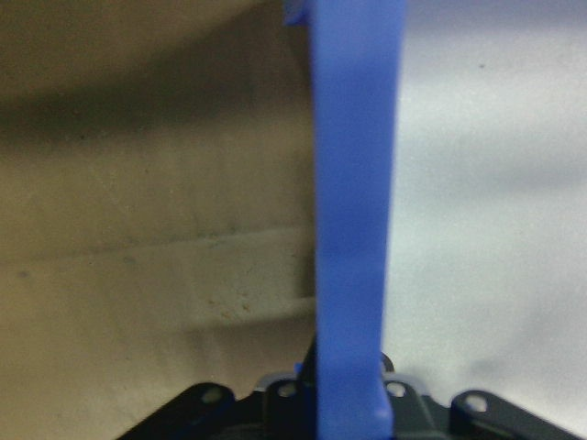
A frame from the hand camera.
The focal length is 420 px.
Measure how far the surface at (x=271, y=141) and the surface at (x=160, y=90) are from each other. Answer: 5.7 cm
Measure how far the surface at (x=228, y=67) and the surface at (x=83, y=400) are from each other. Answer: 22.6 cm
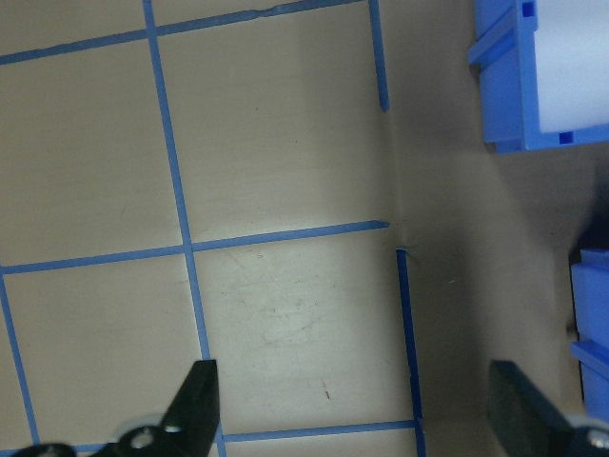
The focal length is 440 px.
Measure how far the surface at (x=12, y=136) and the surface at (x=460, y=310) are from each other. Answer: 54.9 cm
Measure how far the surface at (x=11, y=377) and the surface at (x=70, y=314) are from each other. Answer: 12.1 cm
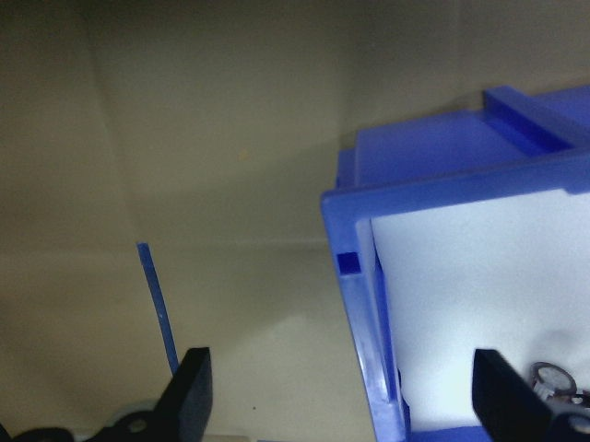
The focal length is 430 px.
Measure how far the surface at (x=371, y=308) and the surface at (x=296, y=235) are from each other. Answer: 14.7 cm
Measure how far the surface at (x=574, y=23) and the surface at (x=515, y=32) are from each other. Answer: 3.2 cm
